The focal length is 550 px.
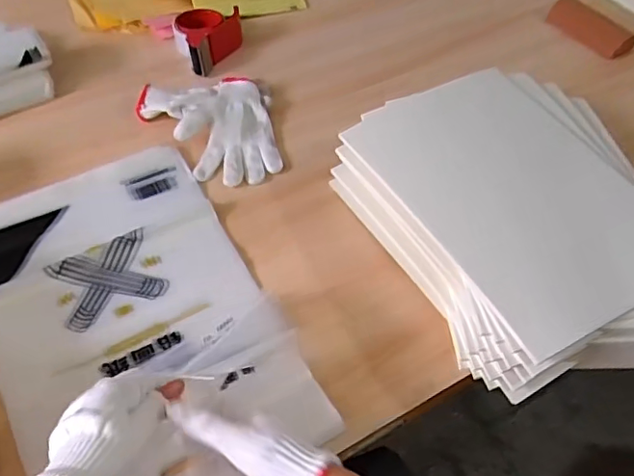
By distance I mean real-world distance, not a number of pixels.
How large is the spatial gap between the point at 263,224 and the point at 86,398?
354 millimetres

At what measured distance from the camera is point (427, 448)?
1.407 meters

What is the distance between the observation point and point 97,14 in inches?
39.17

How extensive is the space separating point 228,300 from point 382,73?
0.565 m

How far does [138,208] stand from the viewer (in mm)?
751

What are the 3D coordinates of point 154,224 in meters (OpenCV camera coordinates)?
(-0.215, -0.017, 0.729)

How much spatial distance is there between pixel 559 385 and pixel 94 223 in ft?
4.108

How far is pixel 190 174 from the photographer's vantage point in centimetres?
78.8

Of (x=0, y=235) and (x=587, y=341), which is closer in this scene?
(x=587, y=341)

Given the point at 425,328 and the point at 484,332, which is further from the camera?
the point at 425,328

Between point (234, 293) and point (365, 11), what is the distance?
68.9 cm

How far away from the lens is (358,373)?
615 mm

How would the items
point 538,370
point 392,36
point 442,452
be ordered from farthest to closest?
point 442,452 > point 392,36 > point 538,370

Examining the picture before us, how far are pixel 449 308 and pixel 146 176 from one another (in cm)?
45.4

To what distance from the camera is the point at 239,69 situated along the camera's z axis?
3.192ft

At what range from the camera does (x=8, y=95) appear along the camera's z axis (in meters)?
0.850

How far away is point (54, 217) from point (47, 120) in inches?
8.20

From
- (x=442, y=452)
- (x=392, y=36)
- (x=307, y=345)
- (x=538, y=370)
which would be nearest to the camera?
(x=538, y=370)

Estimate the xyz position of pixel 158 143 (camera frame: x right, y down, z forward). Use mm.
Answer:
(-239, -143, 831)

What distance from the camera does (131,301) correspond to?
654mm

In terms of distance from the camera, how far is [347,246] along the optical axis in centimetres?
72.8

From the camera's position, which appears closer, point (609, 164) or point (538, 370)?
point (538, 370)

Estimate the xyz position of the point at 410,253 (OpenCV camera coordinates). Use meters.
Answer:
(0.115, 0.019, 0.675)
